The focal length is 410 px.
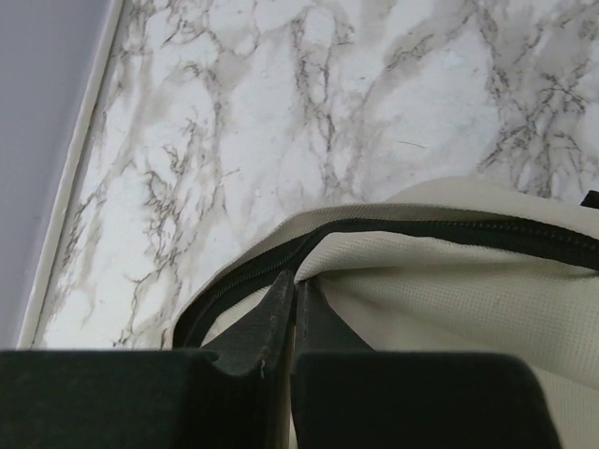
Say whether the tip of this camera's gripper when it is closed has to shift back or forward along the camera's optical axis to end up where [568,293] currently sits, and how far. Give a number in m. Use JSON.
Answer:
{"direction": "back", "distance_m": 0.029}

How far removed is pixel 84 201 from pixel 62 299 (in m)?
0.090

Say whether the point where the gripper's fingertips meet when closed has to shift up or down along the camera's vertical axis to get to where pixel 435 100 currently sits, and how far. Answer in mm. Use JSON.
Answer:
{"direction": "up", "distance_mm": 108}

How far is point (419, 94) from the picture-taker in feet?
0.945

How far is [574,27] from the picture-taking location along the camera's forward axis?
26.0cm

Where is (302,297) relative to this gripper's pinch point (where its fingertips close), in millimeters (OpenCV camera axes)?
(2, 0, -36)

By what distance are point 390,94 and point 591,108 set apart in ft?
0.423

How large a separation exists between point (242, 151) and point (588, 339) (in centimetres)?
26.8

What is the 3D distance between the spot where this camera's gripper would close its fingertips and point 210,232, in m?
0.189

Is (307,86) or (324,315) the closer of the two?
(324,315)

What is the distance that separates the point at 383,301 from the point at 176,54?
0.332 meters

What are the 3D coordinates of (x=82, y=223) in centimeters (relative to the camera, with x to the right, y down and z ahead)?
(-19.6, -0.1, 37.4)

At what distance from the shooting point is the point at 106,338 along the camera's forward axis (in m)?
0.336

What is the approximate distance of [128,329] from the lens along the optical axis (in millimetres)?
331

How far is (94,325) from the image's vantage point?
0.343 m

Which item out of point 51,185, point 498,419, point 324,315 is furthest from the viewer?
point 51,185

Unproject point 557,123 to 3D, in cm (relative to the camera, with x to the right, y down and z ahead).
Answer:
(16.5, -6.5, 25.1)

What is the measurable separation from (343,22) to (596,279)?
10.91 inches

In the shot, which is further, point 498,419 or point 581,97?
point 581,97

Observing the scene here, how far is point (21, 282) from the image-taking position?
1.242 ft

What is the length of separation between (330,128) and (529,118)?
5.34 inches

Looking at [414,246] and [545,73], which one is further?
[545,73]

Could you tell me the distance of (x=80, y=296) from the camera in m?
0.356

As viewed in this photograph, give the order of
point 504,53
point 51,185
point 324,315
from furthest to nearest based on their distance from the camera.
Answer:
point 51,185
point 504,53
point 324,315

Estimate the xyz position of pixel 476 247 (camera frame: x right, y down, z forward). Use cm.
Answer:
(5.7, 0.7, 12.8)

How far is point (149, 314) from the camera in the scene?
0.327 m

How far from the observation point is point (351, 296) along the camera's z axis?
14.6cm
